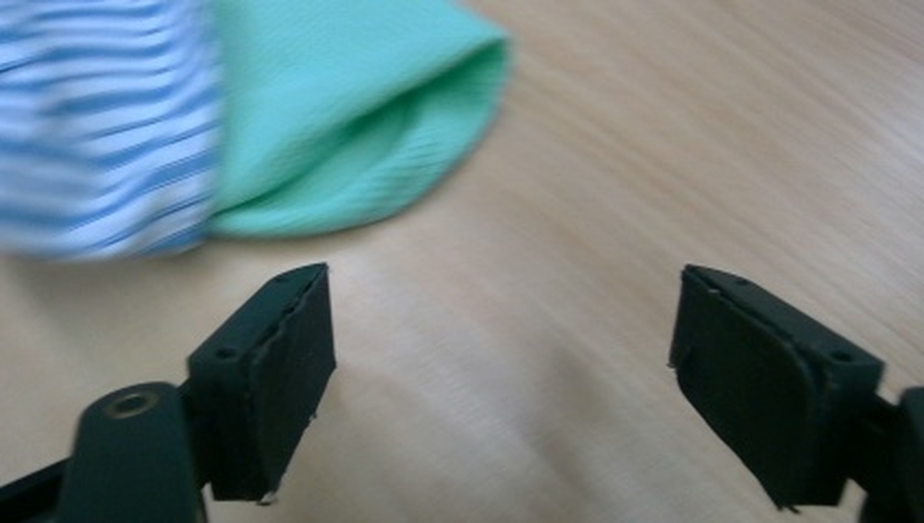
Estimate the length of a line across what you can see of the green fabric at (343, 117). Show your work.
Physical span ≈ 8.1 cm
Edge pixels: (225, 117), (489, 117)
Span in the image = 489 − 225 = 264 px
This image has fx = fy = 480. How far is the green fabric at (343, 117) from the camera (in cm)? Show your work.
Distance = focal length × physical span ÷ span in the image = 480 × 8.1 ÷ 264 = 14.7 cm
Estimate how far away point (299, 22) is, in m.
0.161
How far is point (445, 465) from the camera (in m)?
0.113
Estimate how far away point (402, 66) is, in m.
0.149
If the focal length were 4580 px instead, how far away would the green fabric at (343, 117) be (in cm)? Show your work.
Distance = focal length × physical span ÷ span in the image = 4580 × 8.1 ÷ 264 = 140.5 cm
